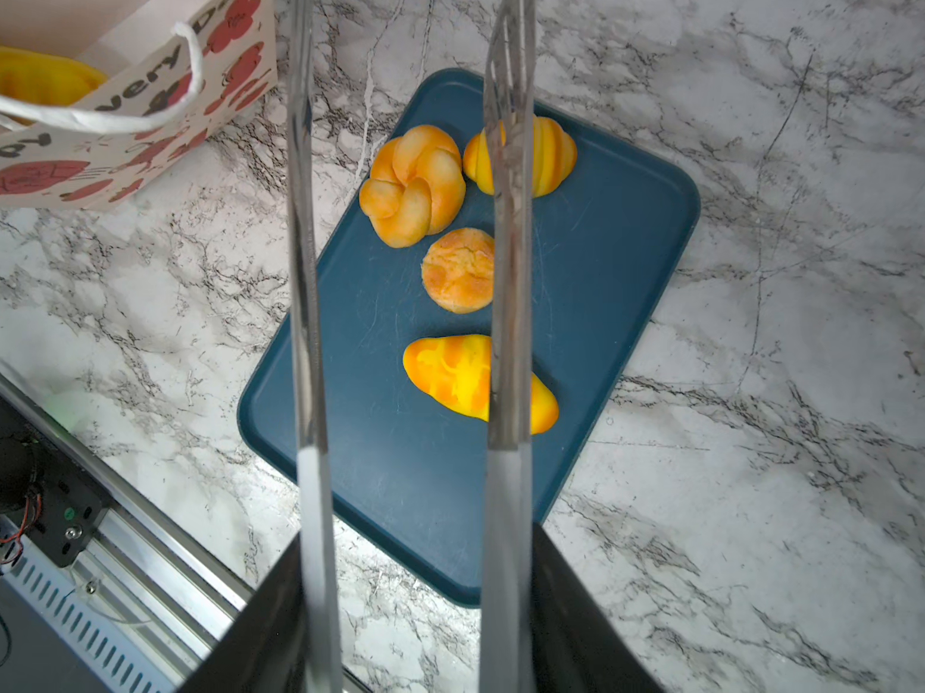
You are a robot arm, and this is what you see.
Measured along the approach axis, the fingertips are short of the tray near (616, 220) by 29 cm.
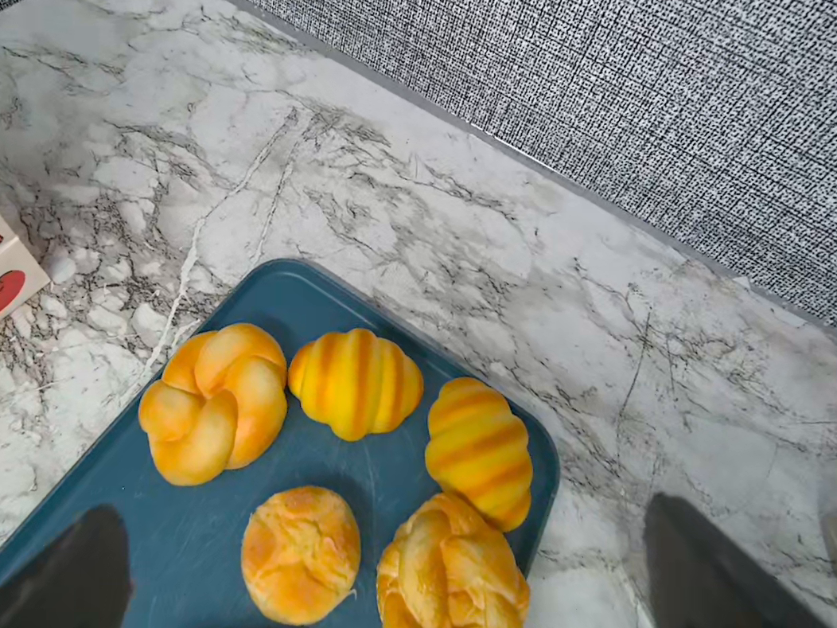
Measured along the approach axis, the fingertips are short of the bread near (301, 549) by 13 cm.
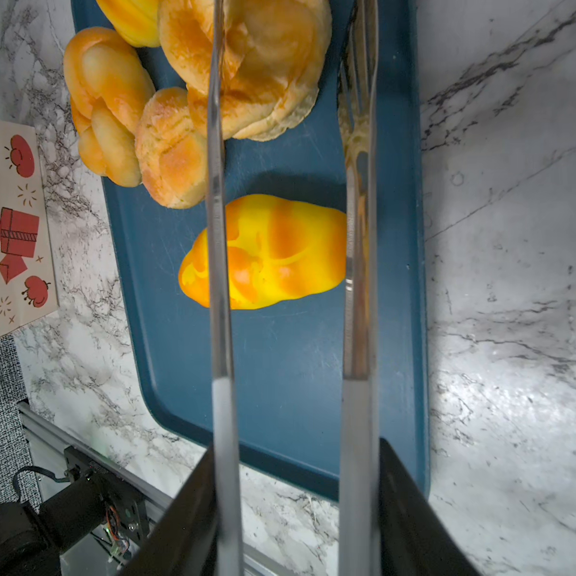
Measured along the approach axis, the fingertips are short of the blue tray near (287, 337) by 11 cm.
